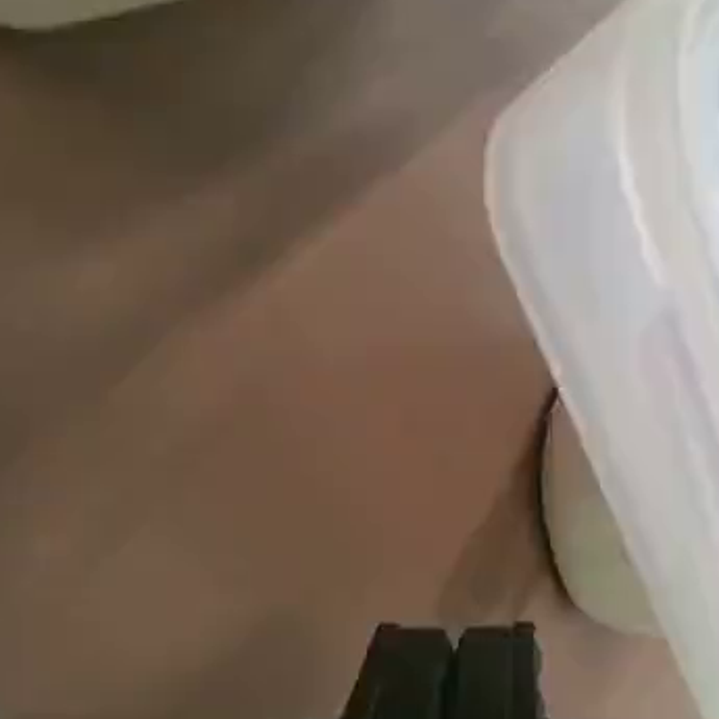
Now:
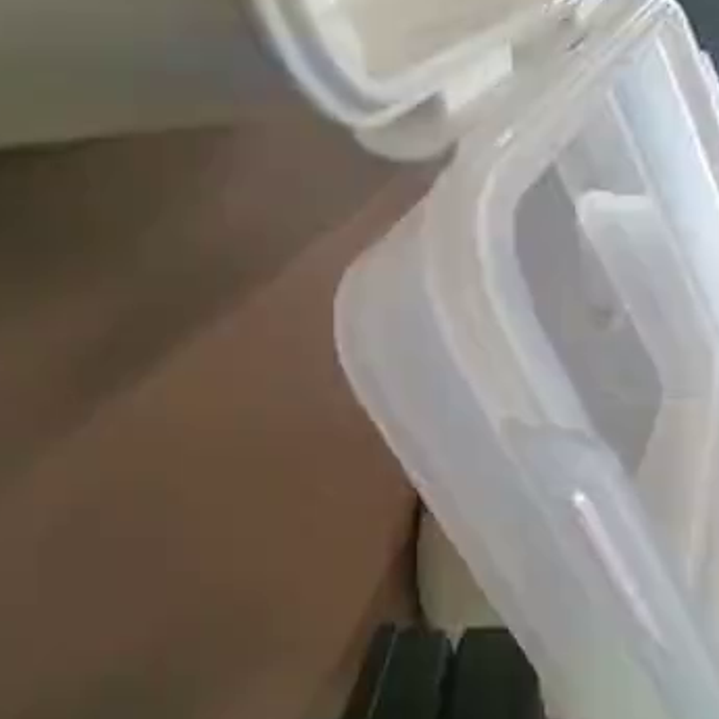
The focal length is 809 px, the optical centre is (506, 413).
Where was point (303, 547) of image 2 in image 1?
[432, 451]
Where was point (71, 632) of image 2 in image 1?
[219, 519]
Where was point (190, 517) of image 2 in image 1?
[326, 414]
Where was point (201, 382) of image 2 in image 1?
[333, 276]
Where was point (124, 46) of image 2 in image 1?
out of view
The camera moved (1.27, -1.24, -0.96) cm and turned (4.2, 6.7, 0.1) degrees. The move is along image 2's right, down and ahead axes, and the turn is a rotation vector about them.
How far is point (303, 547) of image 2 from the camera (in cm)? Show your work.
Same point in image 1: (432, 451)
Lens distortion: small
Without the rotation = (432, 451) rotated by (-4.2, -6.7, -0.1) degrees = (334, 512)
Parallax in y = 512 - 547 = -35 px
Pixels from centre = 512 - 413 = 99 px
Depth = (focal length * move down - pixels from centre * move ahead) / parallax = (809 * (-1.24) - 99 * (-0.96)) / (-35) = (-1003.16 - (-95.04)) / (-35) = -908.12 / (-35) = 25.9 cm
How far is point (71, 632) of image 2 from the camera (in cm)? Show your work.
Same point in image 1: (219, 519)
Lens distortion: small
Without the rotation = (219, 519) rotated by (-4.2, -6.7, -0.1) degrees = (103, 588)
Parallax in y = 588 - 632 = -44 px
Pixels from centre = 588 - 413 = 175 px
Depth = (focal length * move down - pixels from centre * move ahead) / parallax = (809 * (-1.24) - 175 * (-0.96)) / (-44) = (-1003.16 - (-168)) / (-44) = -835.16 / (-44) = 19.0 cm
